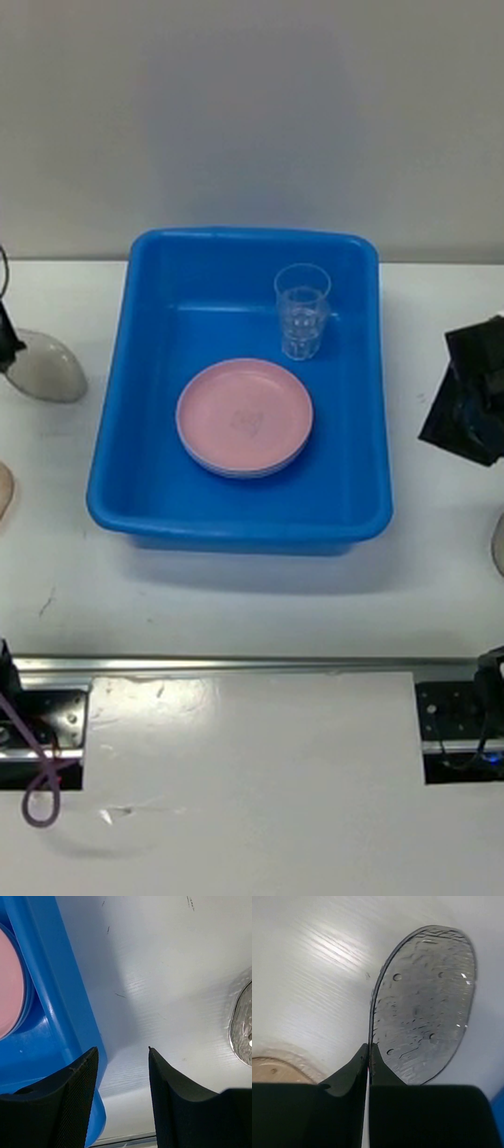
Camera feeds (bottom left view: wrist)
the light blue plate at [29, 999] lateral side relative to the gripper ... left
forward gap from fingertips along the approach axis to the light blue plate at [29, 999] (mm) ... 153
